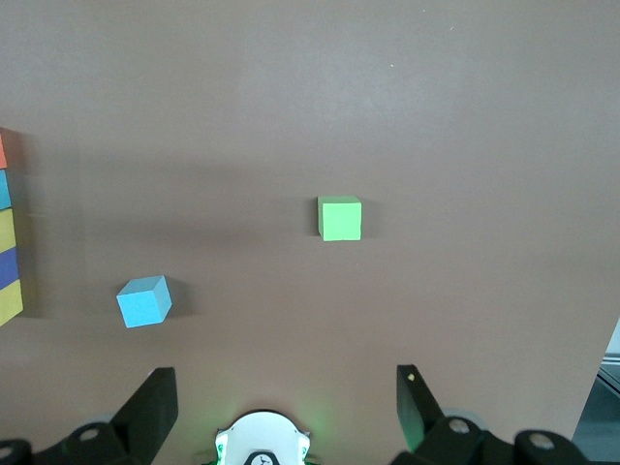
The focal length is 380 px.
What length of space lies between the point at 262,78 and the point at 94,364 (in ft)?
1.930

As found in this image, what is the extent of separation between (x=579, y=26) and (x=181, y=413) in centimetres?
95.4

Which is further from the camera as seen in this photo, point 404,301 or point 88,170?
point 404,301

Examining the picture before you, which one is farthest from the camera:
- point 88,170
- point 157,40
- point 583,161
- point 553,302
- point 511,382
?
point 511,382

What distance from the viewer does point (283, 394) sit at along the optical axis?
2.398ft

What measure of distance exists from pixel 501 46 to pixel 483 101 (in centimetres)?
8.1

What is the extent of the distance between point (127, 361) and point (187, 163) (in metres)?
0.389

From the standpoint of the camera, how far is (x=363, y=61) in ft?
1.844

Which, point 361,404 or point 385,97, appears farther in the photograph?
point 361,404

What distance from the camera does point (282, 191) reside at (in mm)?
613

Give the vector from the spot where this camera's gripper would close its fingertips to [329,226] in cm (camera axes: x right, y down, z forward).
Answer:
(3.8, -7.2, 41.1)

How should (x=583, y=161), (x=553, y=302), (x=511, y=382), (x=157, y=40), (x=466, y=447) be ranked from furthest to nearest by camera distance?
(x=511, y=382)
(x=553, y=302)
(x=583, y=161)
(x=157, y=40)
(x=466, y=447)

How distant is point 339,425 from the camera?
76.2 centimetres

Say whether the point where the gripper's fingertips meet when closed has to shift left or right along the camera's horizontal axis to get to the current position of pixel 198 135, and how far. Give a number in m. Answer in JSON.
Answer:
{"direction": "left", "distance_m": 0.166}

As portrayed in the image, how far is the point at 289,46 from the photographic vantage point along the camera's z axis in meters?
0.550

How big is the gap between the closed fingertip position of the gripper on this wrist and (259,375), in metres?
0.597

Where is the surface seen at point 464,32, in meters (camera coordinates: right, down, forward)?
(0.229, -0.303, 0.559)

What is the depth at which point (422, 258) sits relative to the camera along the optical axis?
66.3cm

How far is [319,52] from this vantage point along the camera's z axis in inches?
21.86

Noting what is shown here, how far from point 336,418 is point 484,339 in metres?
0.334

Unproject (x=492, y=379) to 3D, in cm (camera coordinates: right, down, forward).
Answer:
(36.5, 29.4, 75.3)

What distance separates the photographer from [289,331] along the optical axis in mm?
689

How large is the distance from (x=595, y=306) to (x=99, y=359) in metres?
0.942

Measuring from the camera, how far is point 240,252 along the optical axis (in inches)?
25.18

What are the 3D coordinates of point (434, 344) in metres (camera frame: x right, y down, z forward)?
(0.235, 0.212, 0.718)

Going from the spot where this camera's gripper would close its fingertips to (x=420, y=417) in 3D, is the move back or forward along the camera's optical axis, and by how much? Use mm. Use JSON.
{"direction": "back", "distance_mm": 50}

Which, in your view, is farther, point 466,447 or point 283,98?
point 283,98
